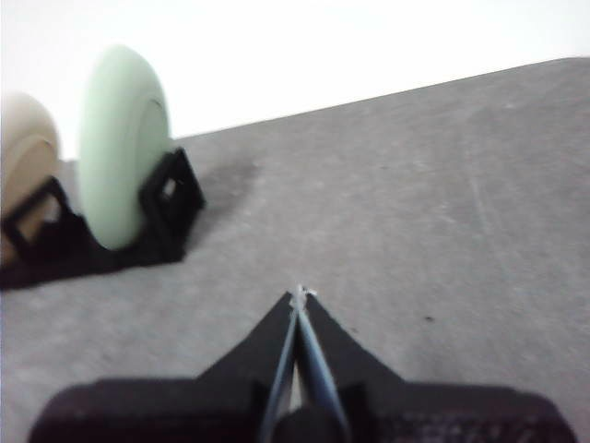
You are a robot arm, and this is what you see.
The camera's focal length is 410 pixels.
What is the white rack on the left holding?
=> The rack on the left is black, not white, and it is holding plates.
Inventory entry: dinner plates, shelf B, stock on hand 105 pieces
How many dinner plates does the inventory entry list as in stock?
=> The entry lists 105 pieces in stock.
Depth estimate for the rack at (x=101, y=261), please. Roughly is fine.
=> 42 centimetres
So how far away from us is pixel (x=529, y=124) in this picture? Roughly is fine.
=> 50 centimetres
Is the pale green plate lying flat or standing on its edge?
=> Standing on its edge
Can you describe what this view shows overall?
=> A gripper is held over a mostly bare grey surface, with its fingers visible at the bottom. On the left, a pale green plate and a beige one stand in a black rack. The background behind the surface is bright white.
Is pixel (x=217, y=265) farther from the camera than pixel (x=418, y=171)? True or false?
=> false
